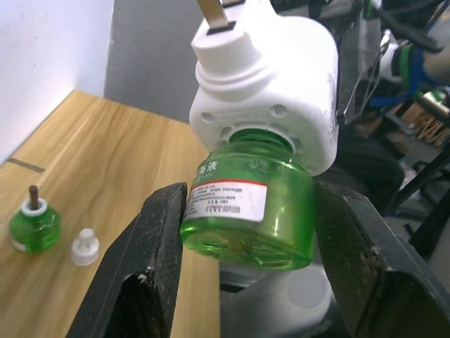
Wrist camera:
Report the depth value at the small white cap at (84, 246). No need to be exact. about 28 centimeters
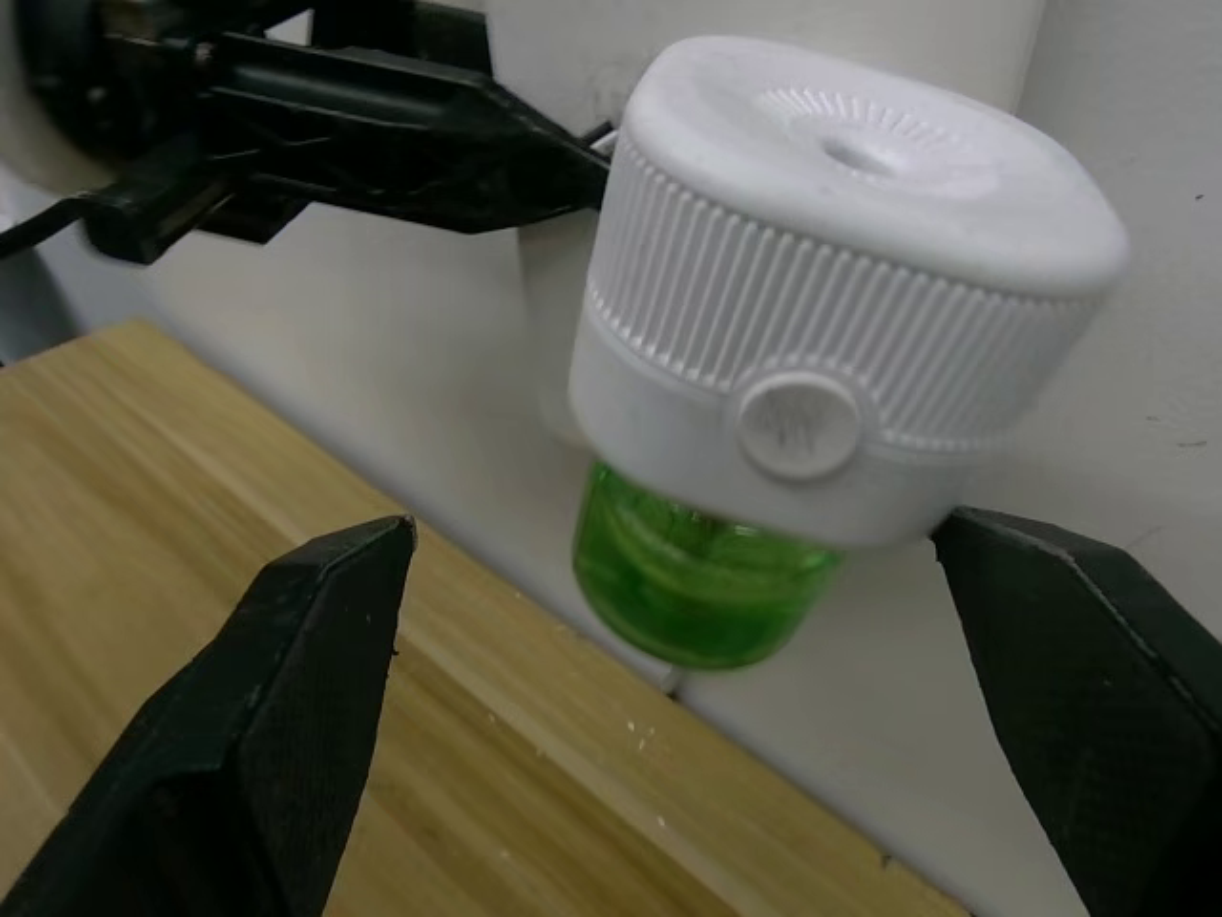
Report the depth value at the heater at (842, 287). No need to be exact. about 7 centimeters
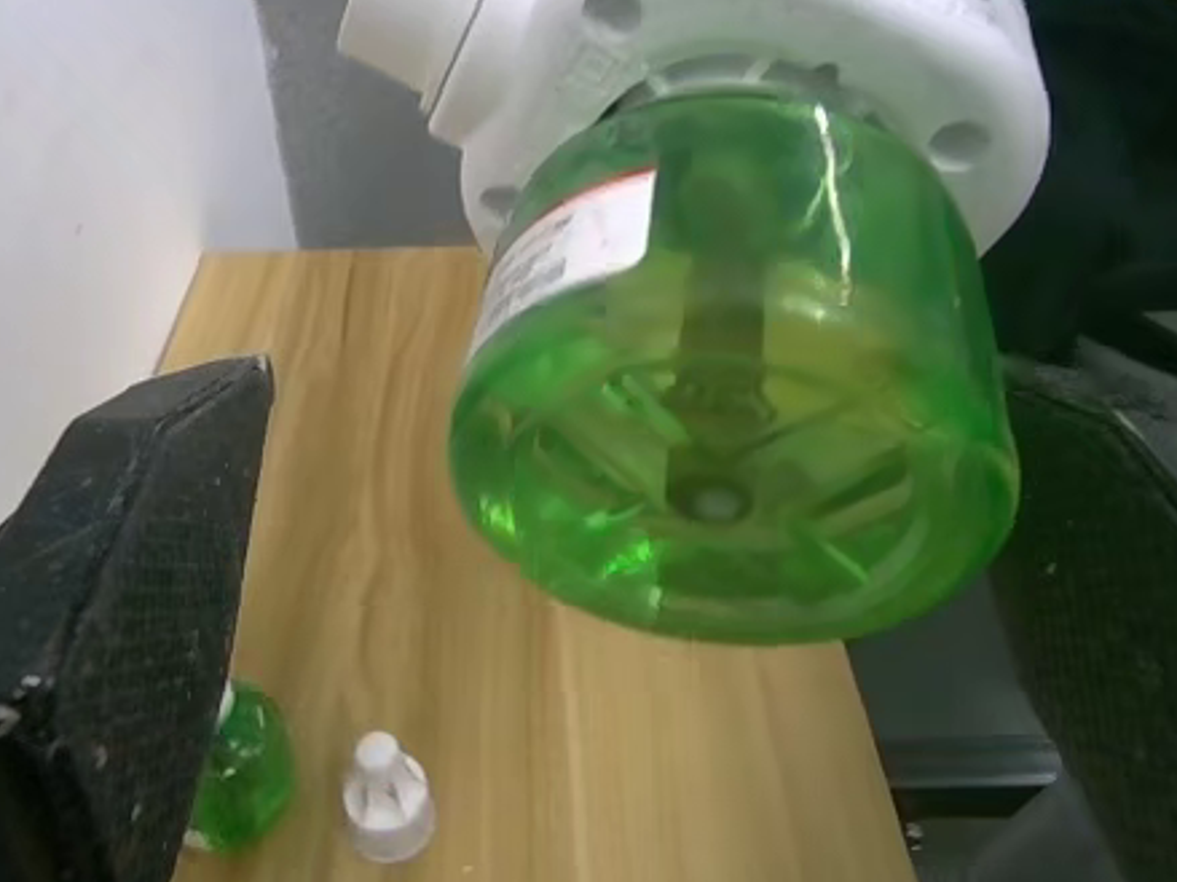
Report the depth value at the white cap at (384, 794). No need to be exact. about 32 centimeters
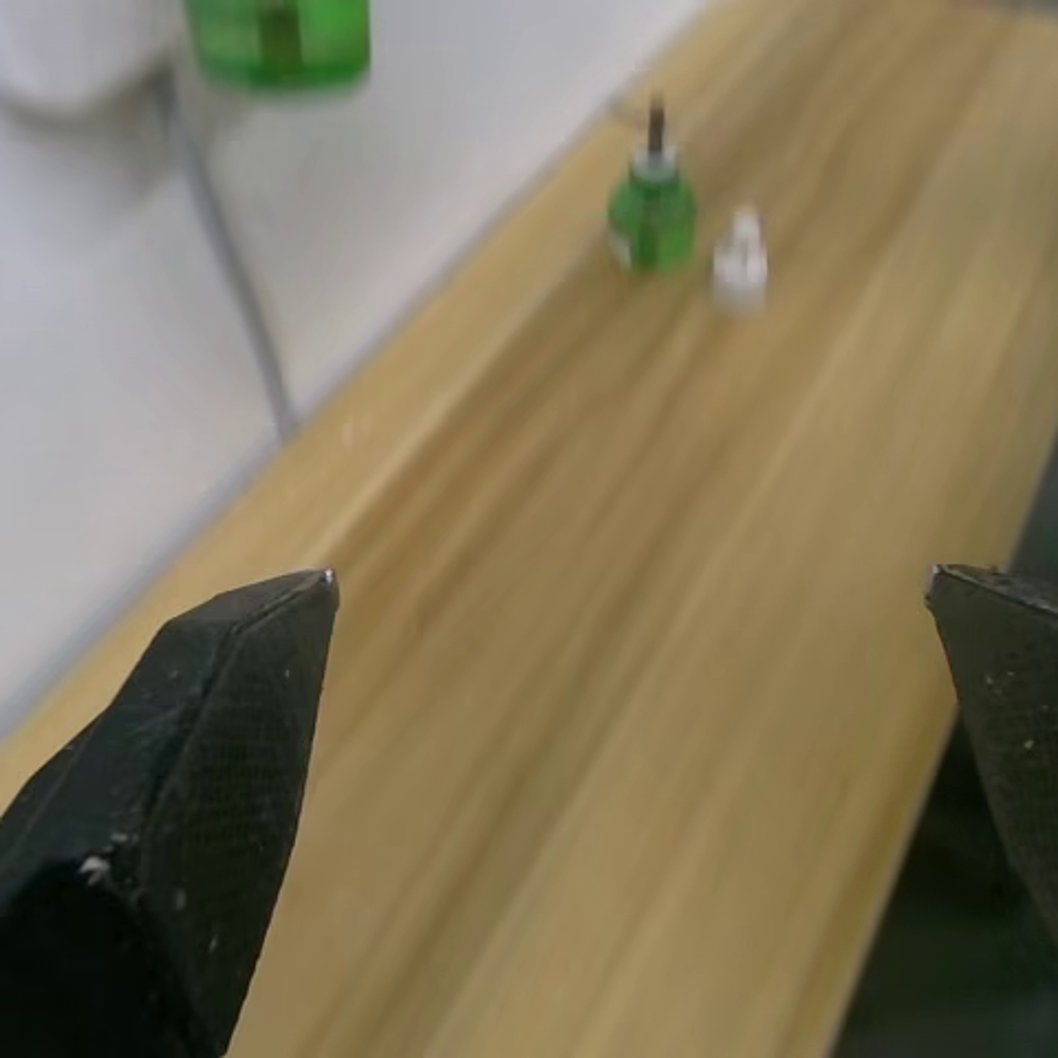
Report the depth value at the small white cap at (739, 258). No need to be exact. about 44 centimeters
